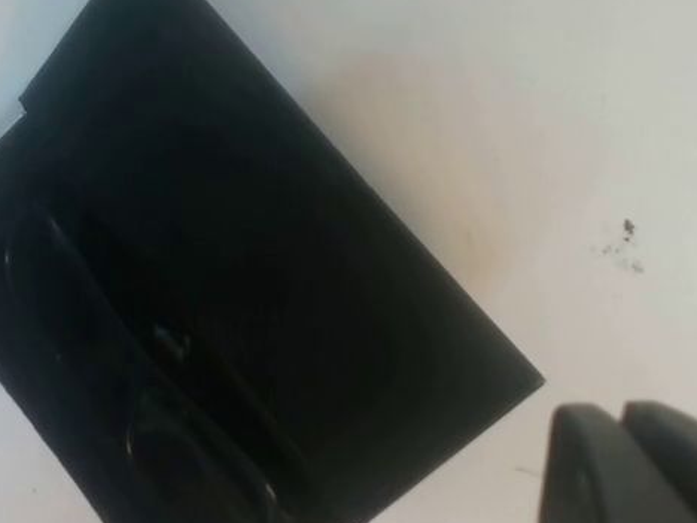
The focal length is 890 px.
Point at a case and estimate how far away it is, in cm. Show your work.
Location: (294, 277)
Edge pixels: (16, 122), (370, 519)
Apparent size = √((370 - 16)² + (519 - 122)²) = 532 px
Actual size ≈ 16.5 cm
Distance from the camera = focal length × actual size / apparent size = 890 × 16.5 / 532 = 27.6 cm
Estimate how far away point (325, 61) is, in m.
0.31
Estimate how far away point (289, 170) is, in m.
0.26
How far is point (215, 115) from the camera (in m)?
0.26
